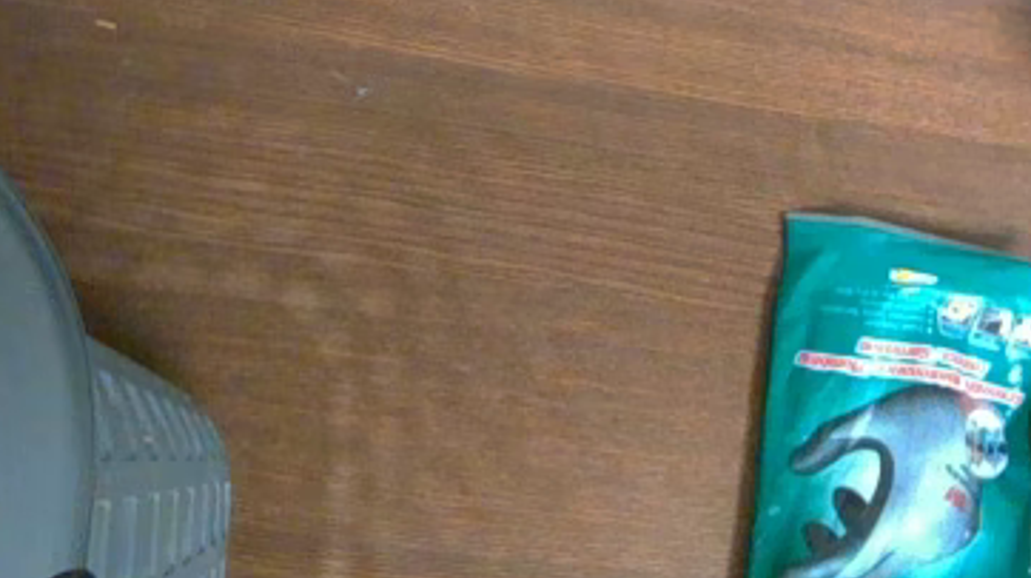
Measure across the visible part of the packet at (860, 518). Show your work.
True size ~ 12.5 cm
Opposite edges: (757, 507), (1029, 537)
Size in the image = sqrt((1029 - 757)**2 + (537 - 507)**2) = 274 px
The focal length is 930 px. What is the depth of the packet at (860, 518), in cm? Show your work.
Depth = focal length * true size / size in the image = 930 * 12.5 / 274 = 42.4 cm
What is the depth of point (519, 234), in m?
0.449
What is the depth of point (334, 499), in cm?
42.2
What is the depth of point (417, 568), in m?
0.421
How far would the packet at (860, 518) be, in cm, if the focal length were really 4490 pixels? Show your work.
Depth = focal length * true size / size in the image = 4490 * 12.5 / 274 = 204.8 cm
